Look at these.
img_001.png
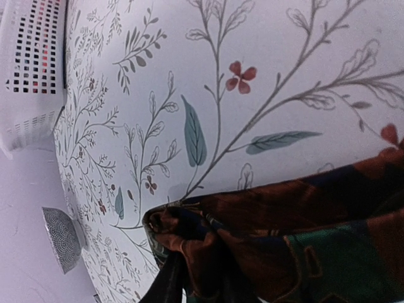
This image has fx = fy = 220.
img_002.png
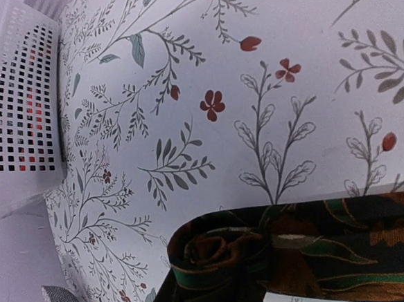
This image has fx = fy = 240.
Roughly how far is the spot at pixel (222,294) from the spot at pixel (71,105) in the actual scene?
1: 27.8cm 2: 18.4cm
1

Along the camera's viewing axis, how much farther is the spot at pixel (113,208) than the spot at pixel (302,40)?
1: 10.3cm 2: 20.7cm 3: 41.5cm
1

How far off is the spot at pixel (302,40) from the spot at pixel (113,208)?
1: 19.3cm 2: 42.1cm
1

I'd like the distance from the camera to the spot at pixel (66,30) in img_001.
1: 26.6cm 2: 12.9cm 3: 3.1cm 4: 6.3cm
1

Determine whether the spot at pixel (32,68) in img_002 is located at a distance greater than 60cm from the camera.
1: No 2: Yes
1

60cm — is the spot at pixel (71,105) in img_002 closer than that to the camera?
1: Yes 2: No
1

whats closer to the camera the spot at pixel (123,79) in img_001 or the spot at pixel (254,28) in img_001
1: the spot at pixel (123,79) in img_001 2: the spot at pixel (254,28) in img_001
2

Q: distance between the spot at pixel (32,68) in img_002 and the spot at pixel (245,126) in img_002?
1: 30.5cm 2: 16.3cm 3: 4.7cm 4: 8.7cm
1

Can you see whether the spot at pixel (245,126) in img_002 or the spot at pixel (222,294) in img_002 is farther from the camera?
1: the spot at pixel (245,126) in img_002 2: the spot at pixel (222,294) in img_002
1

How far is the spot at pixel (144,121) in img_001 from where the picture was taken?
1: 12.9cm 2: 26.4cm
1

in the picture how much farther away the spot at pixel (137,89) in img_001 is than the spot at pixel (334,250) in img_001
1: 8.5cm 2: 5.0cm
1

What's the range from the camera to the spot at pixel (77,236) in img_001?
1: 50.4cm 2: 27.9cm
2

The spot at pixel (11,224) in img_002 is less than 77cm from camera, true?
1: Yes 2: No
1

